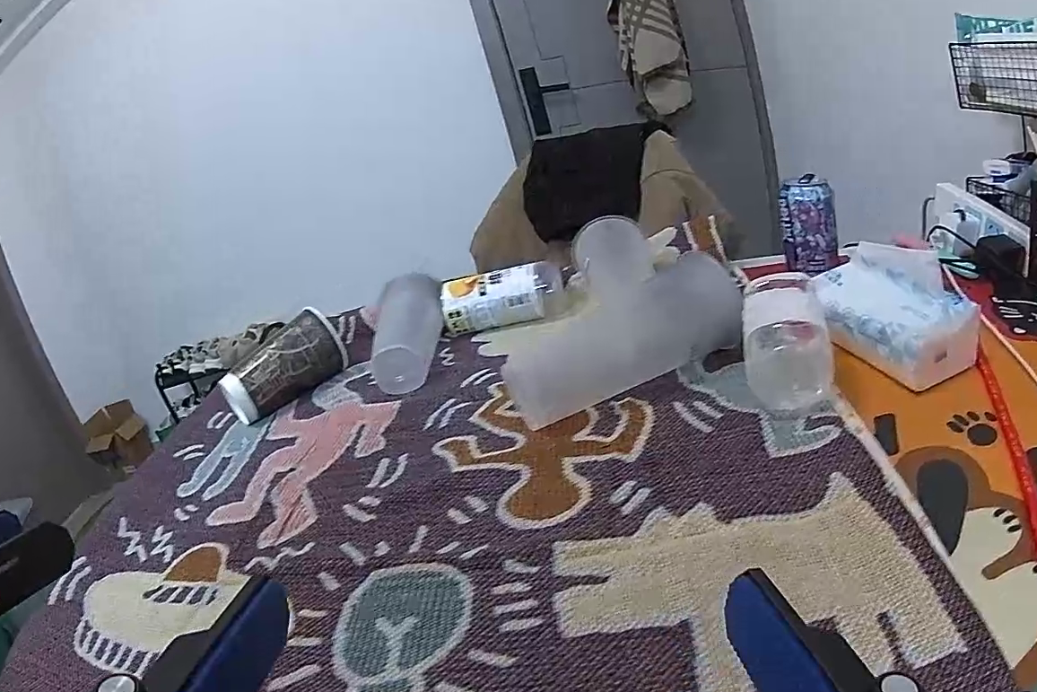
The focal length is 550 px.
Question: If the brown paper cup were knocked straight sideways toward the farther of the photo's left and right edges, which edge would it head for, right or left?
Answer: right

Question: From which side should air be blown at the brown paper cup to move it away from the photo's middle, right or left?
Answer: right

